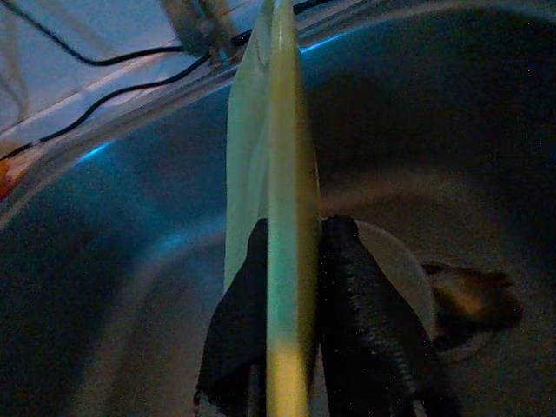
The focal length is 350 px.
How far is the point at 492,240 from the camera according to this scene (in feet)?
0.981

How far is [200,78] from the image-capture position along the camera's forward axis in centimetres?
37.6

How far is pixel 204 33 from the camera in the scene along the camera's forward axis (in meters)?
0.356

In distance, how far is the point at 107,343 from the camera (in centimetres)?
37.5

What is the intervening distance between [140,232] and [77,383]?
0.168 meters

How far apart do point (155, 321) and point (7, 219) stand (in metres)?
0.180

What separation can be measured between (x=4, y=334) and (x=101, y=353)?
91 mm

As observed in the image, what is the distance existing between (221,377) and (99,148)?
1.271ft

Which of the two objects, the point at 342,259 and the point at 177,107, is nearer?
the point at 342,259

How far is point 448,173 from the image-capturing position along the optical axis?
13.00 inches

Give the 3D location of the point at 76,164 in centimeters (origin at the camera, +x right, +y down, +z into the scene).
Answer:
(-22.3, -4.3, 38.6)

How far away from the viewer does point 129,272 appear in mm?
425

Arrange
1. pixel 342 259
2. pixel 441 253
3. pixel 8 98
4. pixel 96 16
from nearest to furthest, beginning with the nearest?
pixel 342 259 < pixel 441 253 < pixel 96 16 < pixel 8 98

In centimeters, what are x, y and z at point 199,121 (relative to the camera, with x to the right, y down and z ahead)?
(-8.3, -8.6, 36.9)

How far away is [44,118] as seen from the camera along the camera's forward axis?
0.465 m

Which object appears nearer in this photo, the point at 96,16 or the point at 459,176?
the point at 459,176

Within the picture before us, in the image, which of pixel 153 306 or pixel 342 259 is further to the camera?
pixel 153 306

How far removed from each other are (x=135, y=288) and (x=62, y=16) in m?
0.318

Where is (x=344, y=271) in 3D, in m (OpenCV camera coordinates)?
(0.013, 0.014, 0.070)

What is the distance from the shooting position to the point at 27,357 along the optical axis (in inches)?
12.50

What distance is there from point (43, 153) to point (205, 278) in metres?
0.257

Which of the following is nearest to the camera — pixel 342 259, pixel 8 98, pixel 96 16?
pixel 342 259

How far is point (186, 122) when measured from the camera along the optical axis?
1.212 ft
